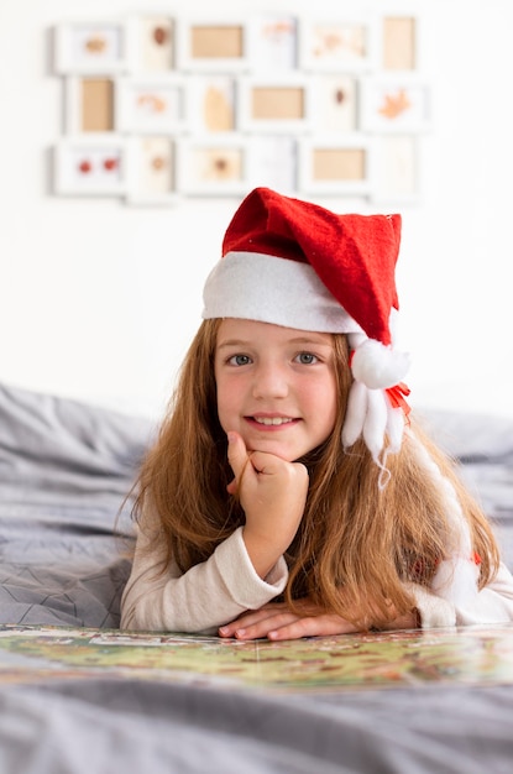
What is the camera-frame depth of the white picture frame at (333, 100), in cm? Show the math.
Edge pixels: (333, 75), (333, 131)
Physical span parallel to the image plane: about 16.8 cm
Span in pixels = 131 - 75 = 56 px
Focal length: about 950 px
Depth = focal length * physical span / span in pixels = 950 * 16.8 / 56 = 285.0 cm
